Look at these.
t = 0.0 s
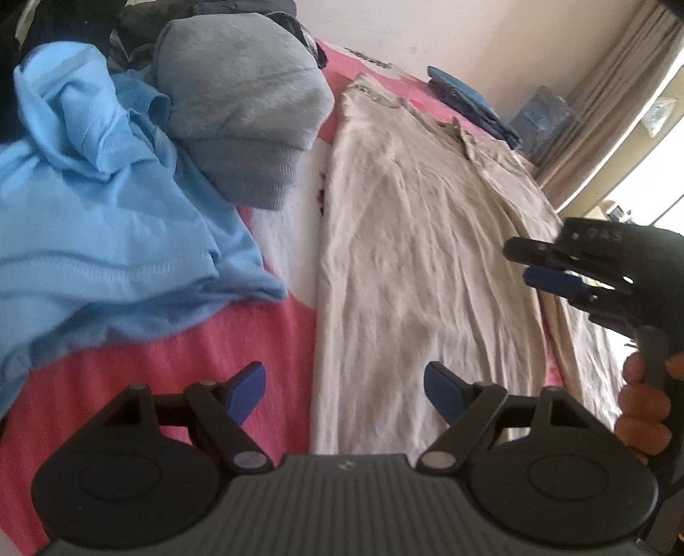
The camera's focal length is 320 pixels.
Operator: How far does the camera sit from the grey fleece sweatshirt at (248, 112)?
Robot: ~0.177 meters.
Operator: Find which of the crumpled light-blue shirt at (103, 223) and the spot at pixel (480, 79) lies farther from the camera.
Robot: The spot at pixel (480, 79).
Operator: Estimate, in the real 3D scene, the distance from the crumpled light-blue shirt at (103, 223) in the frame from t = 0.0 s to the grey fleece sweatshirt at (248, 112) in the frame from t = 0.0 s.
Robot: ~0.116 meters.
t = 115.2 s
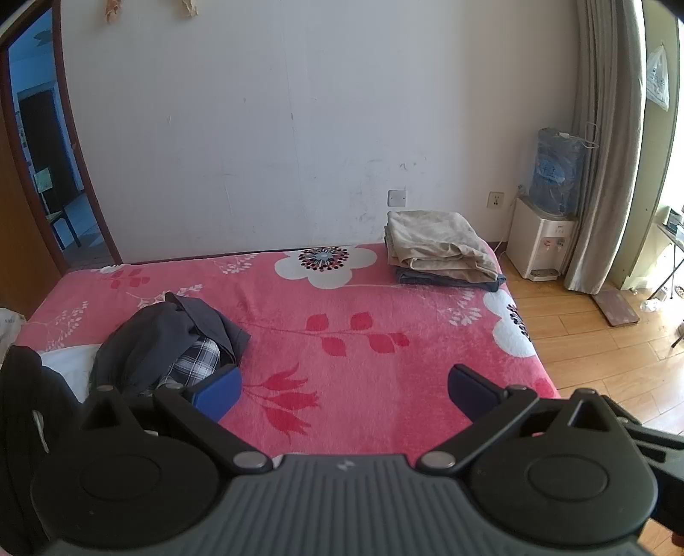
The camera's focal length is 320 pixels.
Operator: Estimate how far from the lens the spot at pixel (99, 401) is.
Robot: ~0.069 meters.
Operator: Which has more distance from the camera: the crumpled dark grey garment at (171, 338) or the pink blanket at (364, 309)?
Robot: The pink blanket.
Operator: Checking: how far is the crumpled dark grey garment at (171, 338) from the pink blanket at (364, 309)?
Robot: ~0.362 meters.
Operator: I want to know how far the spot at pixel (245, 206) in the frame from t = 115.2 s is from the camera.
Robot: ~1.572 meters.
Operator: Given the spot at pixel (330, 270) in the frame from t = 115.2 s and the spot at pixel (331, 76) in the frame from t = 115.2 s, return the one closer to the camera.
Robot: The spot at pixel (330, 270) in the frame from t = 115.2 s.
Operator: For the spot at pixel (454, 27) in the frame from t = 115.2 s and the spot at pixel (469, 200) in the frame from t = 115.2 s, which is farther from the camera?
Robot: The spot at pixel (469, 200) in the frame from t = 115.2 s.
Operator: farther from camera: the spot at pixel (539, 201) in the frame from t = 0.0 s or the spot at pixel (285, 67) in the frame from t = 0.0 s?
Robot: The spot at pixel (539, 201) in the frame from t = 0.0 s.
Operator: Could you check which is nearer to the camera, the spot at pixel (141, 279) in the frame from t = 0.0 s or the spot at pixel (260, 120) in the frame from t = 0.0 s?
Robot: The spot at pixel (141, 279) in the frame from t = 0.0 s.
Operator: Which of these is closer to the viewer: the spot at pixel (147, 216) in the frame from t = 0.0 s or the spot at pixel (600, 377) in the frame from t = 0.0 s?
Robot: The spot at pixel (147, 216) in the frame from t = 0.0 s.
